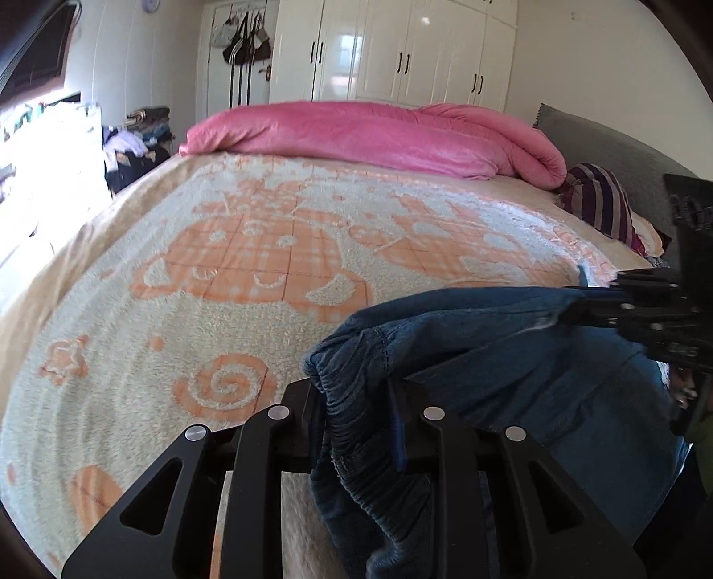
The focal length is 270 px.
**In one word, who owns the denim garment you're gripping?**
Unknown

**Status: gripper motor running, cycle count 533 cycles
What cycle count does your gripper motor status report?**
The status reports a cycle count of 533 cycles.

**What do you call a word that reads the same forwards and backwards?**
A word that reads the same in both directions is called a palindrome.

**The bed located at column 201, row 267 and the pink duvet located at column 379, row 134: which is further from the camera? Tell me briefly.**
It would be the pink duvet.

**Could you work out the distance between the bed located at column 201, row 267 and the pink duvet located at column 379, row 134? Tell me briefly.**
Roughly 25.3 in.

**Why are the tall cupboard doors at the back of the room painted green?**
The cupboard doors at the back aren't green; they're white.

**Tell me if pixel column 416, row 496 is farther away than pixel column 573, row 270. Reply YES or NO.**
NO

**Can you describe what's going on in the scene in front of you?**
I'm looking across a bed in a bright bedroom, with black gripper fingers holding a piece of blue denim clothing in the foreground. The bed has a cream and orange patterned cover, with pink bedding bundled at the far end and a striped cushion to the right. Behind it are white cupboards, and some bags hang on a door.

